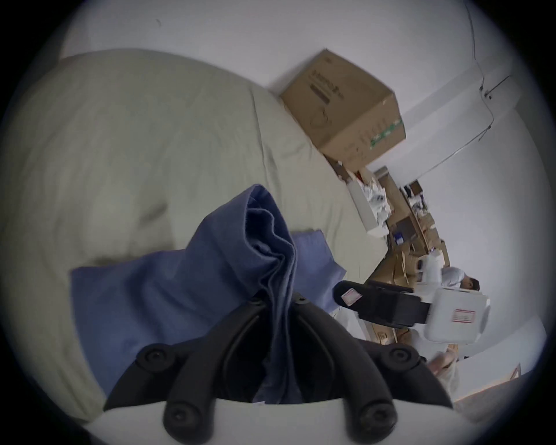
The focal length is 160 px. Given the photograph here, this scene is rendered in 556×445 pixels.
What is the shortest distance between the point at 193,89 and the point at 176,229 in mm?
465

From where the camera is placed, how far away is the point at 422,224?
69.50 inches

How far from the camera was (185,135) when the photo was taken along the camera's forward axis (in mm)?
259

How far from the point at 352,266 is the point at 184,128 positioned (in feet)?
1.786

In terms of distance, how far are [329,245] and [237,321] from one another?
36.2 cm

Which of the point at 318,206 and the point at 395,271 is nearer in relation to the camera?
the point at 318,206

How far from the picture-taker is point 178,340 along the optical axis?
0.113m

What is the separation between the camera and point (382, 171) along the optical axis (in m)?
2.334

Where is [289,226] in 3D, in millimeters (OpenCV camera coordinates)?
(23, 6, 332)

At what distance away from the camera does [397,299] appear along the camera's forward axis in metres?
0.140

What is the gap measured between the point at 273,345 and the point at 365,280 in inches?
19.11

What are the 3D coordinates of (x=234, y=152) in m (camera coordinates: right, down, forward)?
(-0.094, -0.153, 0.328)

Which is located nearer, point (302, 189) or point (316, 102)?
point (302, 189)

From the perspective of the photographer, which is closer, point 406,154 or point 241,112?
point 241,112

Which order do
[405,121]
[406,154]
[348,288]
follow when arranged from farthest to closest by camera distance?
[406,154]
[405,121]
[348,288]

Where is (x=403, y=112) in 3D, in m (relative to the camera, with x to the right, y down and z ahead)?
(1.533, -1.359, 1.316)

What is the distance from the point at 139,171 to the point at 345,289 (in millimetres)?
329

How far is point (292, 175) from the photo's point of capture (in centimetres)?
43.9

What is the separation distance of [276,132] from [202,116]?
276 mm

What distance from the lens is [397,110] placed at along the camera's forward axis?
555 mm

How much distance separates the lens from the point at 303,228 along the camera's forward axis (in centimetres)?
36.1

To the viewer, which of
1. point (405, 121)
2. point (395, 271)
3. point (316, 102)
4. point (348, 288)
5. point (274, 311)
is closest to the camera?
point (274, 311)

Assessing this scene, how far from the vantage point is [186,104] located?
299mm
